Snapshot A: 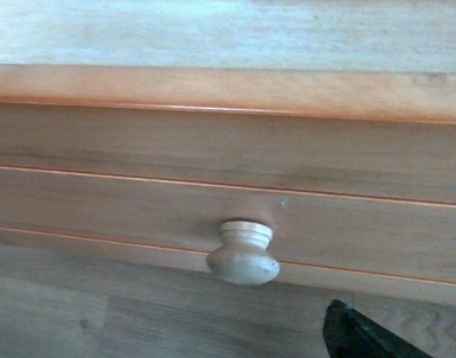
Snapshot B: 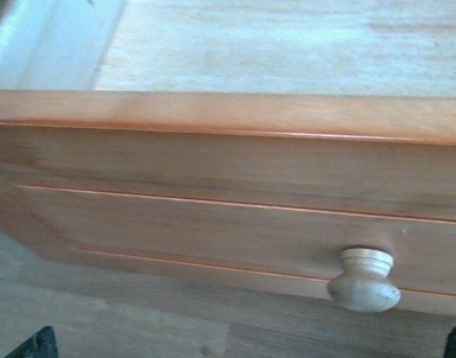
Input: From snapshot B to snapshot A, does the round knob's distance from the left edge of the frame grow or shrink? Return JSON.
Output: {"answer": "shrink"}
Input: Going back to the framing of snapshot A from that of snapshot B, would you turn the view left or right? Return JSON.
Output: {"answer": "right"}
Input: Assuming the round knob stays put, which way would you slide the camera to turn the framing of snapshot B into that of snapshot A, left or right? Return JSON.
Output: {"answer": "right"}
